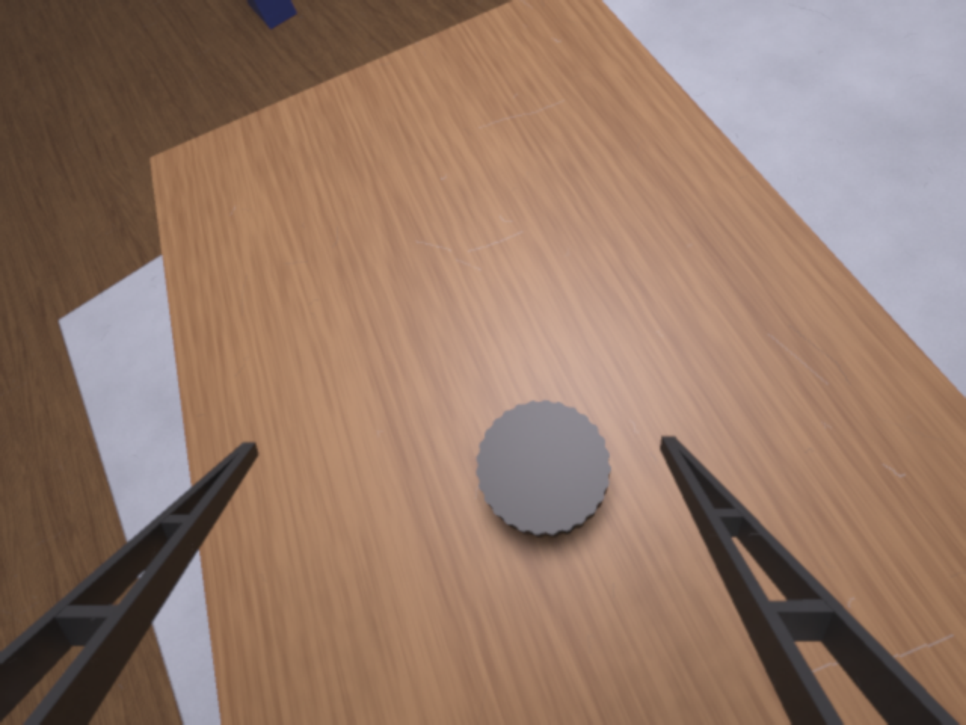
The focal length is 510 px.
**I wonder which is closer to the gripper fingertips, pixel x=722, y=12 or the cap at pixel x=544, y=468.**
The cap at pixel x=544, y=468

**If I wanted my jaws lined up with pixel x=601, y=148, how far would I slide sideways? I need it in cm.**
6.6 centimeters to the right

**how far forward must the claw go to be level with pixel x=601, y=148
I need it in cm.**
17.3 centimeters

